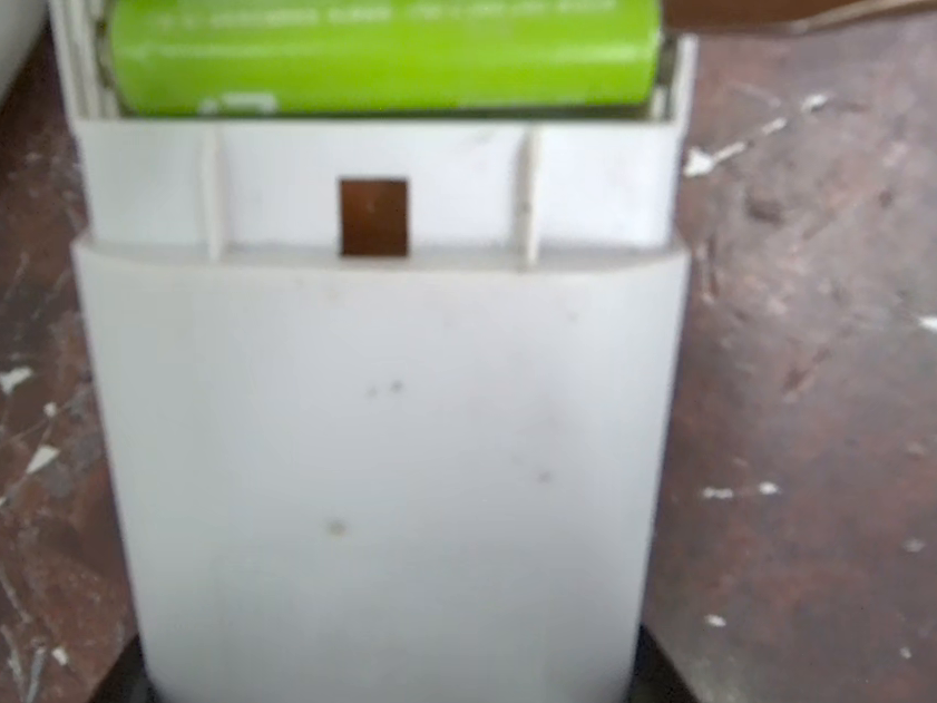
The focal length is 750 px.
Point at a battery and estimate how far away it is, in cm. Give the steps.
Location: (455, 40)
Opposite edges: (109, 56), (658, 32)
Span in pixels = sqrt((658 - 109)**2 + (56 - 32)**2) = 550 px
True span ~ 4.5 cm
Distance from the camera = focal length * true span / span in pixels = 750 * 4.5 / 550 = 6.1 cm
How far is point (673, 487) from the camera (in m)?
0.086
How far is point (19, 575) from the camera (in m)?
0.105
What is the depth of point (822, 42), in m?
0.067
